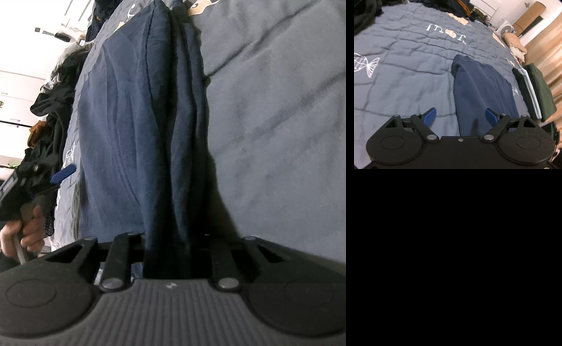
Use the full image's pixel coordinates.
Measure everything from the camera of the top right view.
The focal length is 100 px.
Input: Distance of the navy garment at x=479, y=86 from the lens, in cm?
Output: I'd estimate 23.4 centimeters.
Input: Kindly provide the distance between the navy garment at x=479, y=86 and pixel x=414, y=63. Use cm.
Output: My estimate is 16.7 centimeters.
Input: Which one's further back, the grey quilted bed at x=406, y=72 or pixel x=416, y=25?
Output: It's pixel x=416, y=25.
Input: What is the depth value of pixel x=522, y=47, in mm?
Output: Estimated at 1350 millimeters.
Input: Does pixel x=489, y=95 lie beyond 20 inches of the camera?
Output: No.
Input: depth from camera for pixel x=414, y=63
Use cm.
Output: Pixel x=414, y=63 sits about 20.7 centimeters away.
